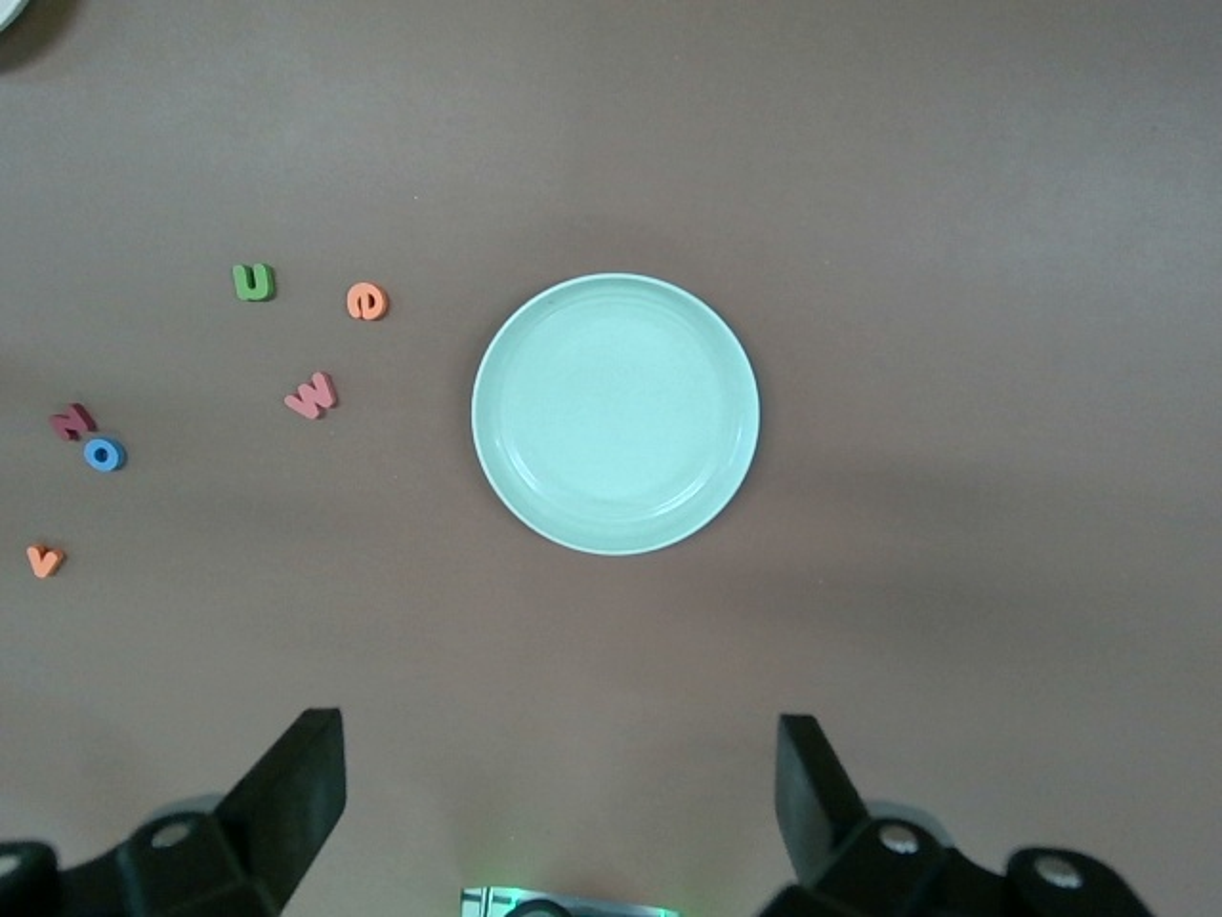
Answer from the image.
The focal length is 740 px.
Give your best guess for how wide the plate at (617, 396) is. Give it in inches. 7.8 inches.
